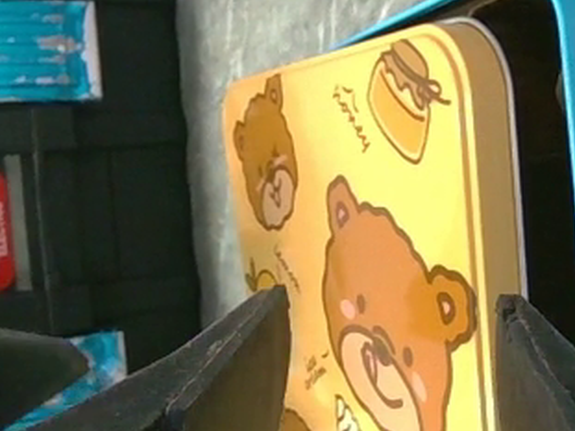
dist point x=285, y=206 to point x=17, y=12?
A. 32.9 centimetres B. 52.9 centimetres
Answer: A
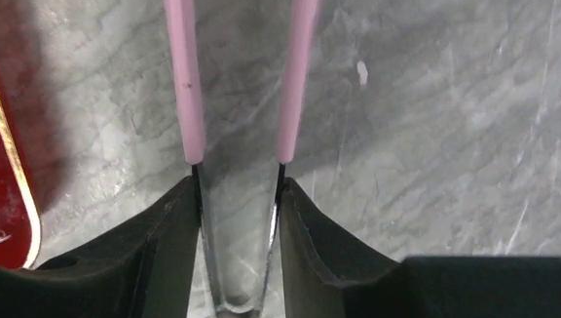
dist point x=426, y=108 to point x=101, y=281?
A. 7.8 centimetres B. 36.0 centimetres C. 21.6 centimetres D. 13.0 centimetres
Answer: D
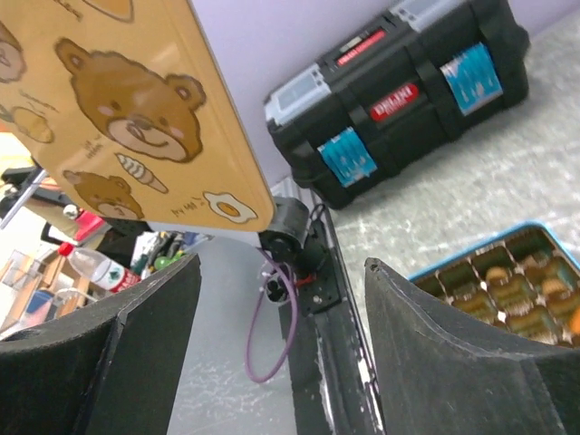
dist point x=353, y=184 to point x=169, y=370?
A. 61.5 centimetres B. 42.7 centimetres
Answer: A
